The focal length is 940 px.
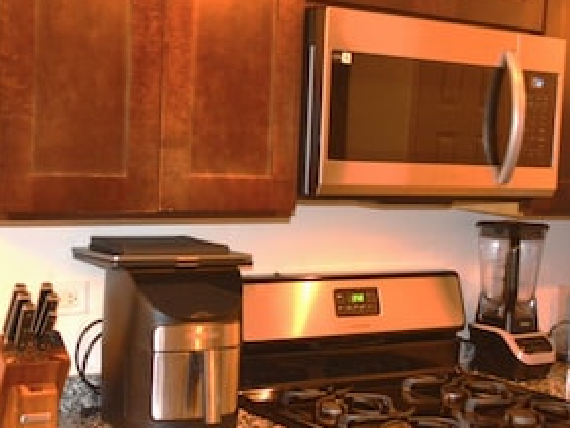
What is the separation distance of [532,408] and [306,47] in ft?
3.35

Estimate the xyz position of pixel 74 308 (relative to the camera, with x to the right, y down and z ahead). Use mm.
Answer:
(-496, 223, 2178)

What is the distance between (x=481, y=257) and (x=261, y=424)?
1092 mm

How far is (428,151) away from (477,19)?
36 centimetres

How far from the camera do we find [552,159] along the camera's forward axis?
8.13 feet

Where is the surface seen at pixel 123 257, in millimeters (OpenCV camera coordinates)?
(-330, 89, 1895)

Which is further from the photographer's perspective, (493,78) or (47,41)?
(493,78)

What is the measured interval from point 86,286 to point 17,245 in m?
0.19

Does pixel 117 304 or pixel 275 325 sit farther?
pixel 275 325

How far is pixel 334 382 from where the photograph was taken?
2.42 meters

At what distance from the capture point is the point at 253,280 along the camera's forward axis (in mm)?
2363

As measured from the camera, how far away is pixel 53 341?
6.42 feet

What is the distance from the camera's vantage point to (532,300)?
2.78m

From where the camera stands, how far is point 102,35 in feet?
5.97

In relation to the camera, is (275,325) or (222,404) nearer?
(222,404)

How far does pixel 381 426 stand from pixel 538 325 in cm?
99

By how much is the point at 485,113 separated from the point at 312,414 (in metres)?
0.85

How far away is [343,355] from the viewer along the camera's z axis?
2.50 meters

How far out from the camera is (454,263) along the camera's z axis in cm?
284

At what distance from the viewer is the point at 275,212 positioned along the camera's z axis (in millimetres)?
2087

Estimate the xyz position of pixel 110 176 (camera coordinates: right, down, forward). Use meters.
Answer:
(-0.35, -0.07, 1.85)
